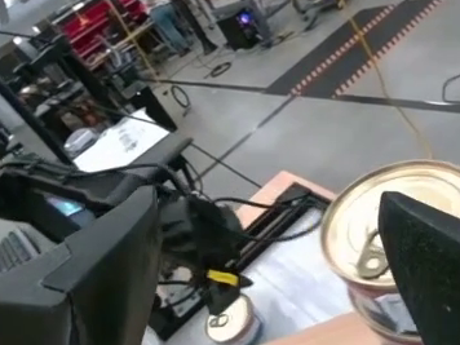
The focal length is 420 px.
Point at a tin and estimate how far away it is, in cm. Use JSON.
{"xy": [231, 327], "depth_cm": 63.6}
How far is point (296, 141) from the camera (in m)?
2.87
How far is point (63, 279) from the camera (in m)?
0.06
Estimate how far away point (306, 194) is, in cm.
83.7
